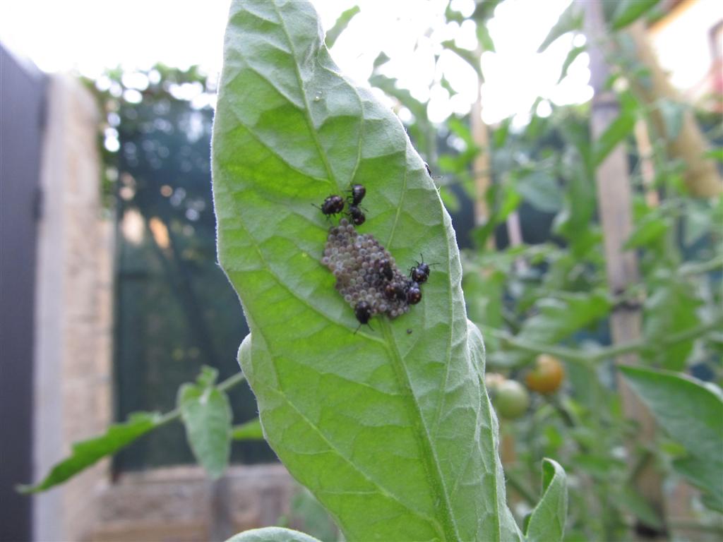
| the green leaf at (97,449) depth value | 26 centimeters. |
